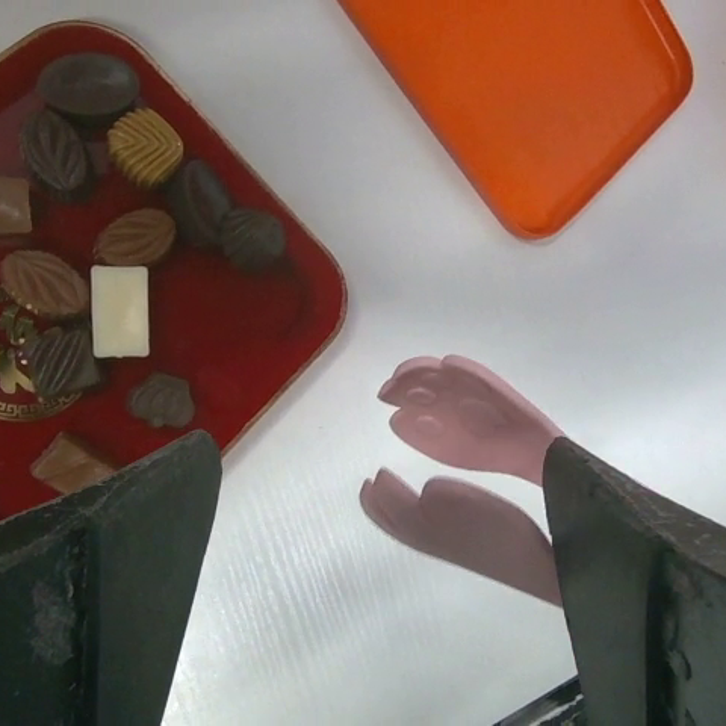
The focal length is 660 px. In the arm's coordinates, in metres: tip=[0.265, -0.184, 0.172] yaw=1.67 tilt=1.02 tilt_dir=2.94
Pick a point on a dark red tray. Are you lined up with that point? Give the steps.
Dark red tray: pixel (265, 325)
Going straight down, the gripper lands at: (237, 426)
Error right in the image ≈ 0.012 m
Error up in the image ≈ 0.046 m
Image right, in the arm's axes = (cos(yaw), sin(yaw)) = (cos(1.67), sin(1.67)) = (-0.099, 0.995)
Image up, in the arm's axes = (-sin(yaw), cos(yaw)) = (-0.995, -0.099)
Move = error right · image right + error up · image up = 0.012 · (-0.099, 0.995) + 0.046 · (-0.995, -0.099) = (-0.047, 0.007) m
Target = tip + move = (0.265, -0.184) + (-0.047, 0.007) = (0.218, -0.177) m
Length of the move = √((-0.047)² + 0.007²) = 0.048 m
Lined up (within 0.02 m)? 0.048 ≥ 0.02, so no
